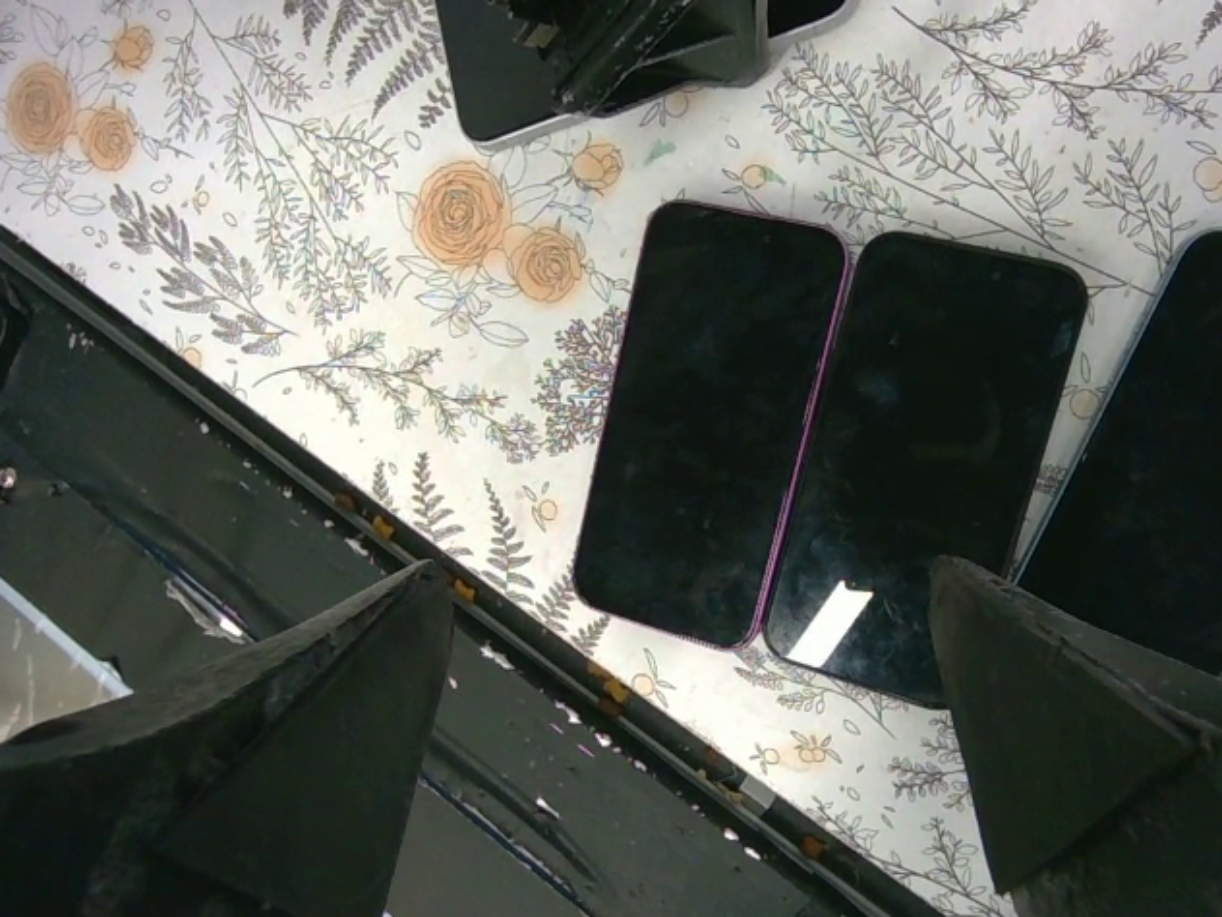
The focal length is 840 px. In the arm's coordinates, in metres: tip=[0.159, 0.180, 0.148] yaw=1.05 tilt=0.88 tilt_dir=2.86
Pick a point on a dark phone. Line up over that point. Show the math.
Dark phone: at (739, 275)
Where the gripper would land: (804, 515)
Gap right in the picture ≈ -0.022 m
Gap up in the picture ≈ 0.080 m
Picture right, in the arm's axes = (cos(yaw), sin(yaw)) = (cos(1.05), sin(1.05)) = (0.498, 0.867)
Picture up, in the arm's axes = (-sin(yaw), cos(yaw)) = (-0.867, 0.498)
Move = gap right · picture right + gap up · picture up = -0.022 · (0.498, 0.867) + 0.080 · (-0.867, 0.498) = (-0.080, 0.021) m
Goal = tip + move = (0.159, 0.180) + (-0.080, 0.021) = (0.079, 0.201) m
Length of the move = √((-0.080)² + 0.021²) = 0.083 m
Lined up before moving (within 0.02 m)? 0.083 ≥ 0.02, so no
